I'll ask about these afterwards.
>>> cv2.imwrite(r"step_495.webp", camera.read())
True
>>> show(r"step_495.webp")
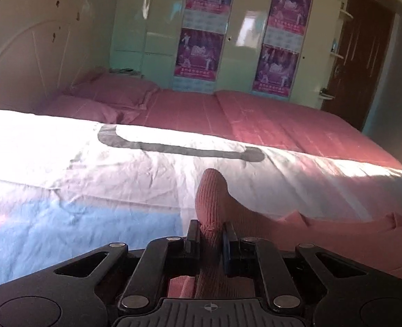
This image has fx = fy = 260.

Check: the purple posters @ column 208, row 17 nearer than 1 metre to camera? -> no
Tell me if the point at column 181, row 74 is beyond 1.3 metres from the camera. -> yes
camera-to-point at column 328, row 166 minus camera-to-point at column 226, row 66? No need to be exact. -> -1.8 metres
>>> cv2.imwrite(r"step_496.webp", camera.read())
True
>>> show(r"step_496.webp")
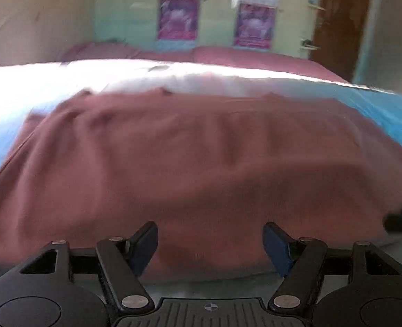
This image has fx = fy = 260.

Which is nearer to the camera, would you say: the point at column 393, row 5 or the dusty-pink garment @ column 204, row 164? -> the dusty-pink garment @ column 204, row 164
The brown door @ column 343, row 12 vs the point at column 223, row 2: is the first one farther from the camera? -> yes
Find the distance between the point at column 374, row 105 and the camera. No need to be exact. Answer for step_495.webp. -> 2.9 metres
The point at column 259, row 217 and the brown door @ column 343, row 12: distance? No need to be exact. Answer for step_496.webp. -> 3.5 metres
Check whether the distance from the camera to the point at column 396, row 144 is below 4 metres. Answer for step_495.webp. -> yes
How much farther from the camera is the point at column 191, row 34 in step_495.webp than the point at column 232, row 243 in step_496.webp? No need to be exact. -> 1.9 metres
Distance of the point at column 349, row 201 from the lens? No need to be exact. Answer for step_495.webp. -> 0.3 metres
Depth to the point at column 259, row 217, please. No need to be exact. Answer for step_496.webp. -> 0.2 metres
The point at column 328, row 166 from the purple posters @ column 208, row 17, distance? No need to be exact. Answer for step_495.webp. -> 2.0 metres
